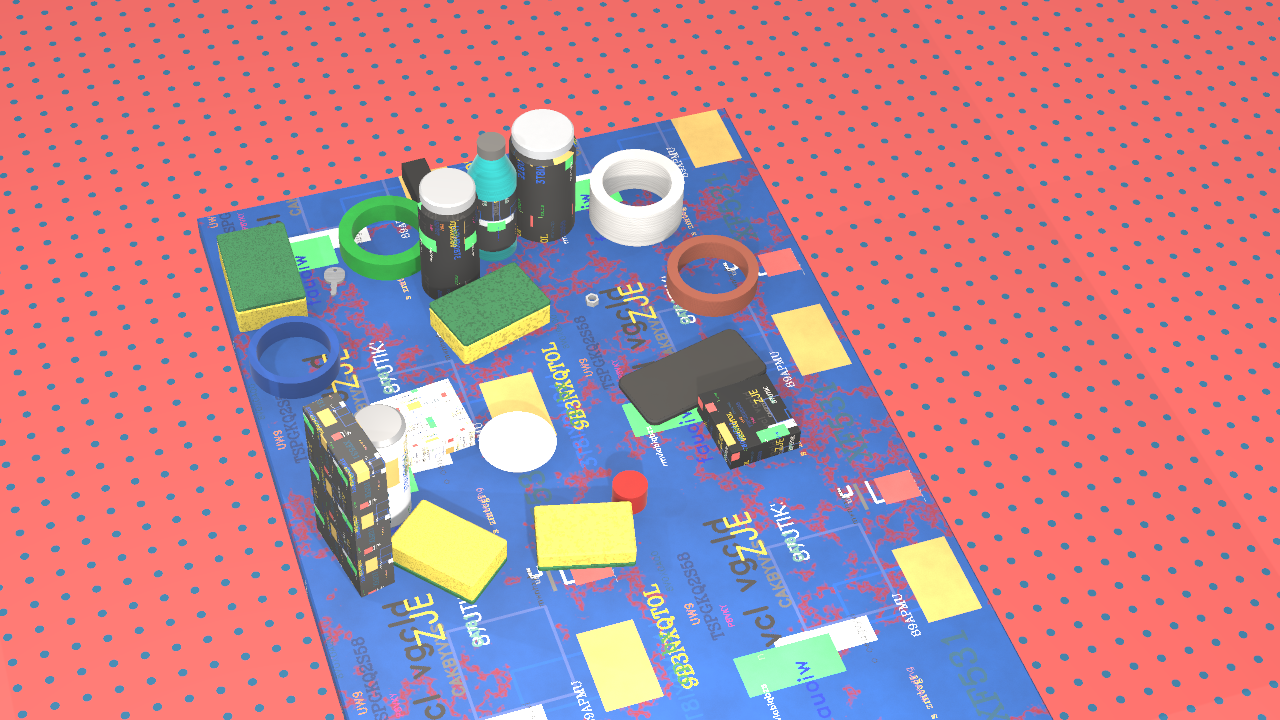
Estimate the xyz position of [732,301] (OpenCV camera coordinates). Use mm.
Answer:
(98, -62, 2338)

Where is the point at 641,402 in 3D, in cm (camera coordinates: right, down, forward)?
(0.2, 4.3, 225.8)

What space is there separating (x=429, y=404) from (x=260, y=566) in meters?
0.723

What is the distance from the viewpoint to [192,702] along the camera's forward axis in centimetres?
271.3

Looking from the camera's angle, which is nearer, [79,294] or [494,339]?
[494,339]

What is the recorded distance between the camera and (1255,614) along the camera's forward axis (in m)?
2.859

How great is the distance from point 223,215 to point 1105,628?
123.8 cm

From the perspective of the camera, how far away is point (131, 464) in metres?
2.951

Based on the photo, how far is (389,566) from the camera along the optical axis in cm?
208.6

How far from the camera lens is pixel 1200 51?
3.585 m

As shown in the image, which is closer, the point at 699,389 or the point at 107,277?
the point at 699,389

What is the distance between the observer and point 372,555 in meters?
2.059

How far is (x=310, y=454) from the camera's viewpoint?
6.735 ft

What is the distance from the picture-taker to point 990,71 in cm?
353.4

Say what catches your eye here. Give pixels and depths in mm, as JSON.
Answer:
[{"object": "sponge", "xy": [489, 312], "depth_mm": 2296}, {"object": "bottle", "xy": [495, 197], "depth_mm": 2319}]

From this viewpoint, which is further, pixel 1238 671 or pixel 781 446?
pixel 1238 671

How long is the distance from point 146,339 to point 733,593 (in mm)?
1278

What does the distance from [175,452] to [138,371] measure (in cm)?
15.8
